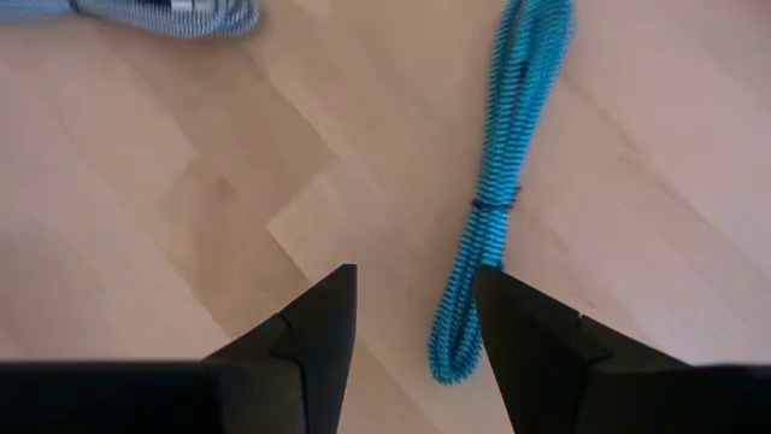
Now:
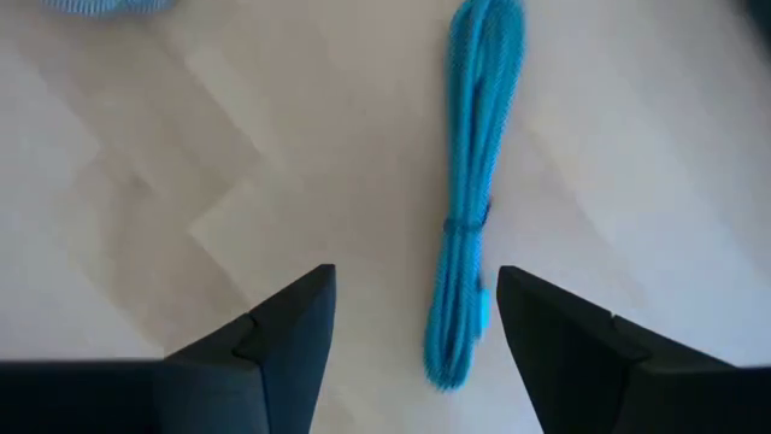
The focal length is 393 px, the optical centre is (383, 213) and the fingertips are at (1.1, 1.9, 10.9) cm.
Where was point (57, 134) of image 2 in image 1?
[160, 143]
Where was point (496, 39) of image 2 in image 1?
[545, 30]
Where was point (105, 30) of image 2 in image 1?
[205, 53]
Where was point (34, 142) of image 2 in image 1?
[142, 151]
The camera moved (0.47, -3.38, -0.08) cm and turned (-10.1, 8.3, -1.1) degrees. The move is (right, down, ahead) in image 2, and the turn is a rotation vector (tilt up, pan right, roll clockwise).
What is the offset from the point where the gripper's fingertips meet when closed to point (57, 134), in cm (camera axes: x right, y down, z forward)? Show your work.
Same point in image 1: (160, 143)
Lens distortion: small
Corrected for the turn = (160, 143) rotated by (10.1, -8.3, 1.1) degrees = (64, 51)
Disparity in y = 51 - 134 = -83 px
Pixels from centre = 51 - 213 = -162 px
Depth = (focal length * move down - pixels from centre * move ahead) / disparity = (393 * (-3.38) - (-162) * (-0.08)) / (-83) = (-1328.34 - 12.96) / (-83) = -1341.3 / (-83) = 16.2 cm
Right of the camera: about -13.6 cm
Down from the camera: about -3.3 cm
From the fingertips = (right, down, depth) - fingertips = (-13.6, -3.3, 16.2) - (1.1, 1.9, 10.9) = (-14.7, -5.2, 5.3) cm
Would the fingertips close on that exact spot? no
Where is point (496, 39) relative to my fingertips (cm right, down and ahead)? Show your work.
Same point in image 1: (545, 30)
Lens distortion: small
Corrected for the turn = (545, 30) rotated by (10.1, -8.3, 1.1) degrees = (499, -48)
Disparity in y = -48 - 39 = -87 px
Pixels from centre = -48 - 213 = -261 px
Depth = (focal length * move down - pixels from centre * move ahead) / disparity = (393 * (-3.38) - (-261) * (-0.08)) / (-87) = (-1328.34 - 20.88) / (-87) = -1349.22 / (-87) = 15.5 cm
Right of the camera = (x - centre x) * depth / focal length = (496 - 383) * 15.5 / 393 = 4.5 cm
Down from the camera = (y - centre y) * depth / focal length = (39 - 213) * 15.5 / 393 = -6.9 cm
From the fingertips = (right, down, depth) - fingertips = (4.5, -6.9, 15.5) - (1.1, 1.9, 10.9) = (3.4, -8.8, 4.6) cm
Would the fingertips close on that exact spot? no
